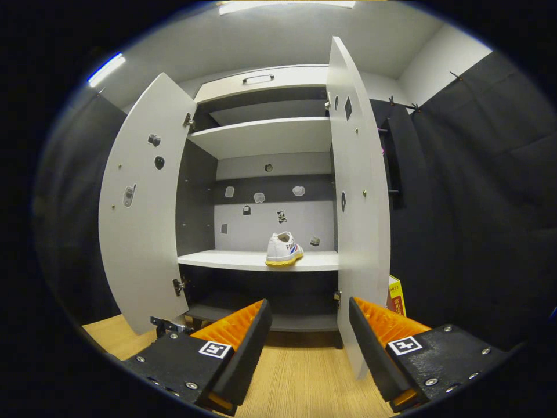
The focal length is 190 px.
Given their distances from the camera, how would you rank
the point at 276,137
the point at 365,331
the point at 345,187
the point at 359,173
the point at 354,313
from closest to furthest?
1. the point at 365,331
2. the point at 354,313
3. the point at 359,173
4. the point at 345,187
5. the point at 276,137

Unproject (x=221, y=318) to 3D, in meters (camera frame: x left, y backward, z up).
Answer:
(0.194, -0.465, -0.379)

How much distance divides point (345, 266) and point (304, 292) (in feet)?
1.42

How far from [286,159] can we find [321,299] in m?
0.65

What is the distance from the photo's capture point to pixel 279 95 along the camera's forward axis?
21.99 inches

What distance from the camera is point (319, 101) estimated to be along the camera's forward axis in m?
0.59

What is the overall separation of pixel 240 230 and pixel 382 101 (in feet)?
4.12

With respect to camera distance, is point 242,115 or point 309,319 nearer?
point 309,319

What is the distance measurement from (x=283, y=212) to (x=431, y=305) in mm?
986

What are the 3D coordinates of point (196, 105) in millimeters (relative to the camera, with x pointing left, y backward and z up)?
(321, -539, 431)

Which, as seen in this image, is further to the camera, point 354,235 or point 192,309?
point 192,309

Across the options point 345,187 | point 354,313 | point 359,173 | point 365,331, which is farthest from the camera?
point 345,187

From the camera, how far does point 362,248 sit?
219mm

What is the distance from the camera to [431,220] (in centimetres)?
71.5

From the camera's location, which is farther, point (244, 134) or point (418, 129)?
point (418, 129)

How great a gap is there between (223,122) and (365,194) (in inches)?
30.26

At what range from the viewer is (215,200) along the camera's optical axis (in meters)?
0.80

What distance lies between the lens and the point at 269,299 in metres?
0.62

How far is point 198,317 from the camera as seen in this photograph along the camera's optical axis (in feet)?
1.51

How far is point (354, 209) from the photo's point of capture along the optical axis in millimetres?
255

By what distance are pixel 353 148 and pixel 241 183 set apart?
24.06 inches

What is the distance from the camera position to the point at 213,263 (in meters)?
0.48

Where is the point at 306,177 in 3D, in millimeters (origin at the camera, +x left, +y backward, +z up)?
(-112, -750, 149)
